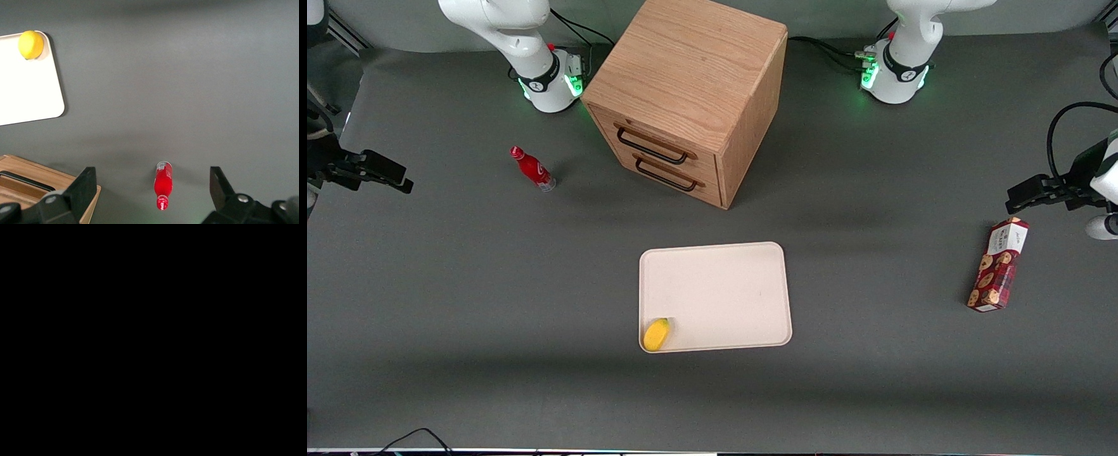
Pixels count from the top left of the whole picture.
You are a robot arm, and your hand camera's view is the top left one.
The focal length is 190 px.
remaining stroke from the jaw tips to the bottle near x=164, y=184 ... 0.338 meters
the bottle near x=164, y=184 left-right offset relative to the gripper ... 0.012 meters right
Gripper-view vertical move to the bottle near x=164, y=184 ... down
